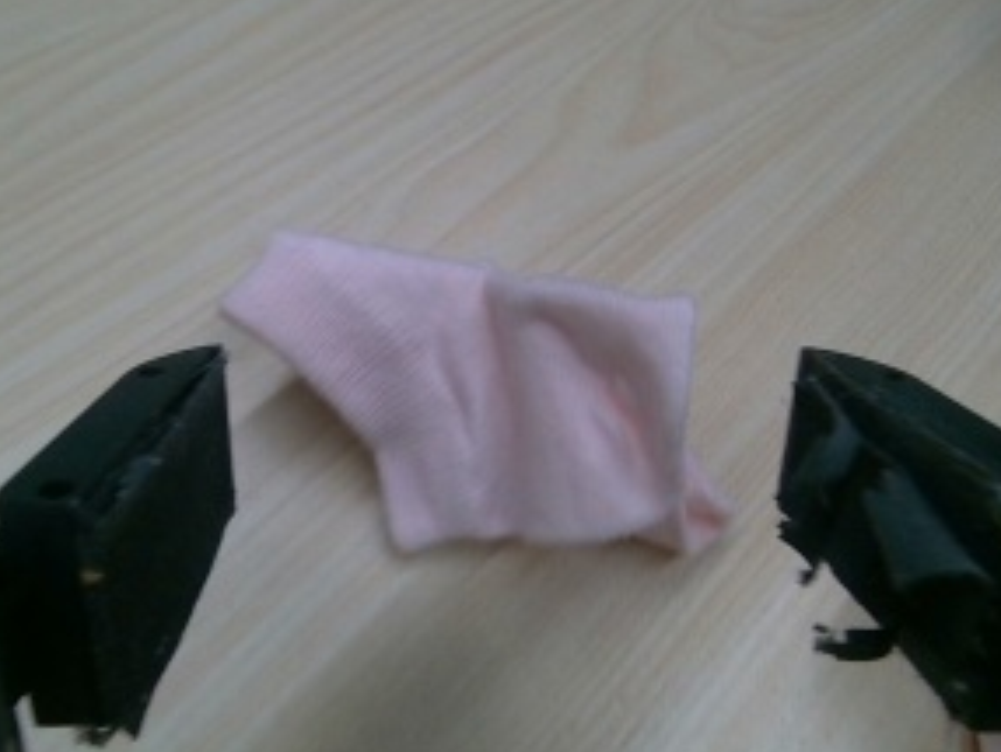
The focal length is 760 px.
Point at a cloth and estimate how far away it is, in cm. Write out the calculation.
Pixel: (502, 379)
Opposite edges: (454, 537), (499, 271)
Size in the image = √((499 - 454)² + (537 - 271)²) = 270 px
True size ≈ 5.2 cm
Depth = focal length × true size / size in the image = 760 × 5.2 / 270 = 14.6 cm
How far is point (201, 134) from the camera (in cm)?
20.7
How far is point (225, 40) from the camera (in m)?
0.23
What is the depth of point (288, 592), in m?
0.14
